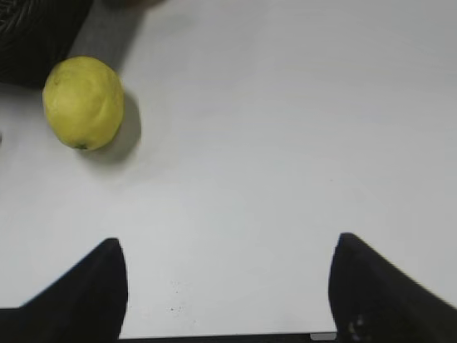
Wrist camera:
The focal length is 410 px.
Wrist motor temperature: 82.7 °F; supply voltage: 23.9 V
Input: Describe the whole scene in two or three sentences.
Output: A rounded yellow object that looks like a lemon sits on a plain white surface, near a dark textured object in the top left corner. Part of another dark object shows at the top edge. Two black gripper fingers reach in from the bottom, with open space between them.
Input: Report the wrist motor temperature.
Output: 82.7 °F
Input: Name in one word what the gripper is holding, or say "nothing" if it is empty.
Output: Nothing
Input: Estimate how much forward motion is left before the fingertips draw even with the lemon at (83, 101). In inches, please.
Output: about 8.8 inches
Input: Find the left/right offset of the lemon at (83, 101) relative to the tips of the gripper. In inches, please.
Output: 4.4 inches to the left
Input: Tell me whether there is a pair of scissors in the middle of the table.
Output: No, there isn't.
